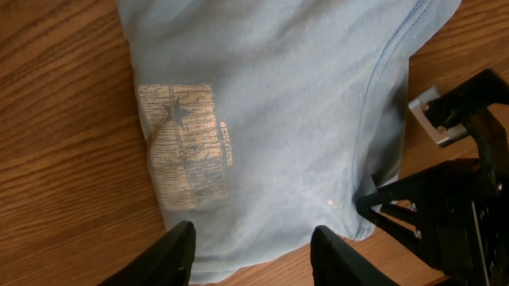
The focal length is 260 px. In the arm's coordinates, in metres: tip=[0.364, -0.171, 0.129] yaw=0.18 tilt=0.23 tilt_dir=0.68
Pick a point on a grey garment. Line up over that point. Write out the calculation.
Grey garment: pixel (269, 76)
Spot straight below the gripper: (228, 148)
Offset right in the image ≈ 0.028 m
Offset up in the image ≈ 0.047 m
Image right, in the arm's axes = (cos(yaw), sin(yaw)) = (cos(0.18), sin(0.18)) = (0.984, 0.179)
Image up, in the arm's axes = (-sin(yaw), cos(yaw)) = (-0.179, 0.984)
Move = offset right × image right + offset up × image up = 0.028 × (0.984, 0.179) + 0.047 × (-0.179, 0.984) = (0.019, 0.051) m
New position = tip + move = (0.364, -0.171) + (0.019, 0.051) = (0.383, -0.120) m
Length of the move = √(0.019² + 0.051²) = 0.054 m
Lined up before moving (within 0.02 m)? 0.054 ≥ 0.02, so no
